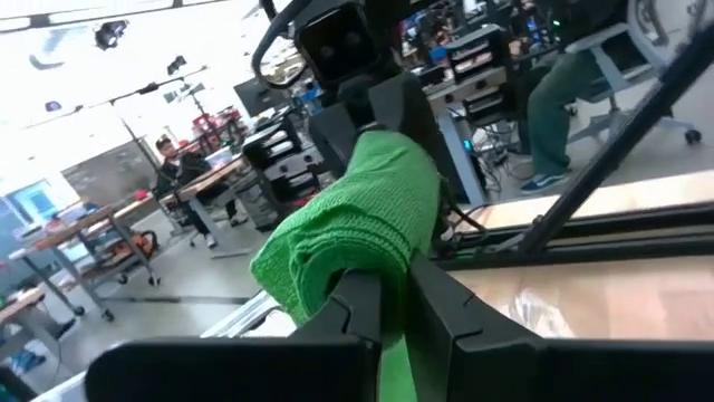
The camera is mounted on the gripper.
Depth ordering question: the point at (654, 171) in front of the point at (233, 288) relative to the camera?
Yes
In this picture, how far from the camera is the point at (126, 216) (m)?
4.00 meters
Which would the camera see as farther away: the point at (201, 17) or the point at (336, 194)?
The point at (201, 17)
